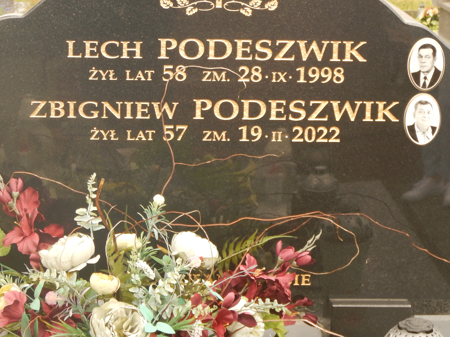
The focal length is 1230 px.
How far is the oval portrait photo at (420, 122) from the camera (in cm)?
293.0
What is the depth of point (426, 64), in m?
2.911
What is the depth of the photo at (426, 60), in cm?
291.6
